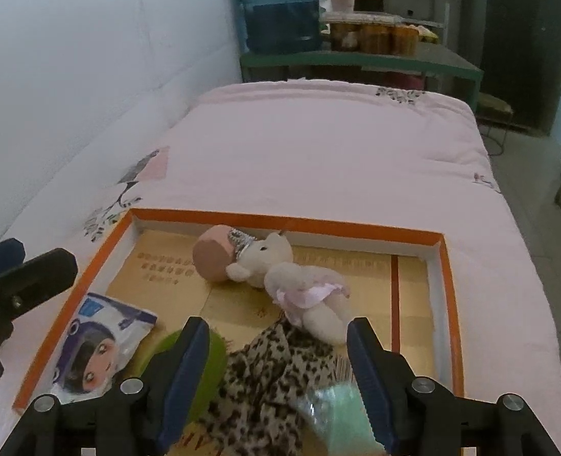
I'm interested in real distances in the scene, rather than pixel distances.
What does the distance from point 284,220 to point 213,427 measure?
170mm

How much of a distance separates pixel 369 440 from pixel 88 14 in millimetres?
544

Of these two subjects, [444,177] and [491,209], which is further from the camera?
[444,177]

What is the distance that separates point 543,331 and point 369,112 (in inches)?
16.17

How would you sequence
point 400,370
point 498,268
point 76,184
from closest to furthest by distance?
point 400,370, point 498,268, point 76,184

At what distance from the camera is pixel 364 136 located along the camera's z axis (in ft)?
1.41

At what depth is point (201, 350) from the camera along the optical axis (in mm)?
104

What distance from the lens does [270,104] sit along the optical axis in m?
0.53

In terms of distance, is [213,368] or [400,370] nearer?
[400,370]

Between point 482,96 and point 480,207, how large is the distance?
61.62 inches

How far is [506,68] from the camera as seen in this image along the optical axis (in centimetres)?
140.7

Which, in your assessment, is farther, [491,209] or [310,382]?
[491,209]

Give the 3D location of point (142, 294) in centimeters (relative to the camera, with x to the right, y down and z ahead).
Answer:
(-12.1, 5.7, 25.4)

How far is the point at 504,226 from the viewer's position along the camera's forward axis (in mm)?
289

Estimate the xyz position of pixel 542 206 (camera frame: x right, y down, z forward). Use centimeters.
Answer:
(121.1, -11.5, 108.5)

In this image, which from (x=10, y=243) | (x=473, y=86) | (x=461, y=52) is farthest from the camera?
(x=461, y=52)

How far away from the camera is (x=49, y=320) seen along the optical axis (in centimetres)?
24.0

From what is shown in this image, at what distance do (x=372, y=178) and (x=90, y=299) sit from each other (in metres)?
0.32

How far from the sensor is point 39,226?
0.30 m

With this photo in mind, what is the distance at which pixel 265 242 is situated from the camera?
0.24 m

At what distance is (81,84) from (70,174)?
125 mm

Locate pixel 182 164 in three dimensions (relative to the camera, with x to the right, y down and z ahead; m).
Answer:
(-0.136, -0.089, 0.420)

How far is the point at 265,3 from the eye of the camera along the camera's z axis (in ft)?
2.79
